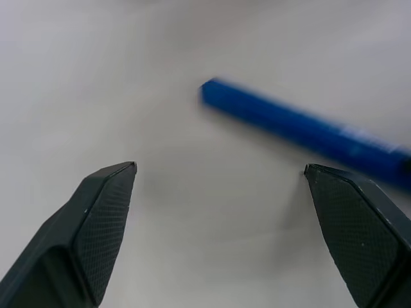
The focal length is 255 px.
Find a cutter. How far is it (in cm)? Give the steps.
Position in the image: (302, 132)
Opposite edges: (303, 146), (315, 116)
Apparent size = sqrt((315 - 303)^2 + (146 - 116)^2) = 32 px
Real size: about 1.3 cm
Depth = focal length * real size / apparent size = 255 * 1.3 / 32 = 10.4 cm
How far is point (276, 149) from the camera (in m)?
0.105
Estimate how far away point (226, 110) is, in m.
0.110
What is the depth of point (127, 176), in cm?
8.9
